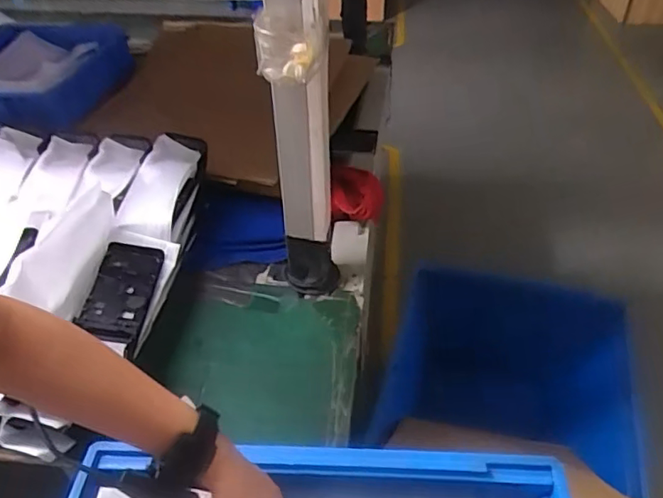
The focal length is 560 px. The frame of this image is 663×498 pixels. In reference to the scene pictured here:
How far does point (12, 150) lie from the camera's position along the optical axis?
96.4 cm

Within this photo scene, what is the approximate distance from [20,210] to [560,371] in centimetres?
129.3

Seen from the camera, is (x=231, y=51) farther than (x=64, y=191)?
Yes

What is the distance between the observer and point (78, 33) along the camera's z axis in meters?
1.42

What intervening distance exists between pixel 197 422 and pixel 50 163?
65.4 cm

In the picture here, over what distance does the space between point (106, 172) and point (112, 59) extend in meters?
0.66

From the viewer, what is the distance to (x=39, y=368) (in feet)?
1.44

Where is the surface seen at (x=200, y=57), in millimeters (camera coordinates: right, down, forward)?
(-312, -453, 1334)

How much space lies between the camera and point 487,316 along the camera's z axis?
57.29 inches

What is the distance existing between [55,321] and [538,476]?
19.26 inches

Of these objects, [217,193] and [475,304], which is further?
[475,304]

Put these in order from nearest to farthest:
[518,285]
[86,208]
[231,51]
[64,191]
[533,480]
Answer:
[533,480] → [86,208] → [64,191] → [231,51] → [518,285]

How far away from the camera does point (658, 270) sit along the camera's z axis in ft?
7.35

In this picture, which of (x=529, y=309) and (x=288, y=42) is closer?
(x=288, y=42)

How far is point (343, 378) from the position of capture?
75.8 cm

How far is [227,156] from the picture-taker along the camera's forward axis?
4.528 feet

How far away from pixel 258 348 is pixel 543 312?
34.78 inches

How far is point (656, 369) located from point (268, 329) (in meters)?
1.55

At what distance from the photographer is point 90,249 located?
29.27 inches

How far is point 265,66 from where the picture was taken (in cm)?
60.9

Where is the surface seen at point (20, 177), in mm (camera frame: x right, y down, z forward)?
(-510, -117, 923)

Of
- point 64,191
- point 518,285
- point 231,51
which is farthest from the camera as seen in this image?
point 518,285

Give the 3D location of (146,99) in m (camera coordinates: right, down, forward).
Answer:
(-0.468, -0.375, 1.416)
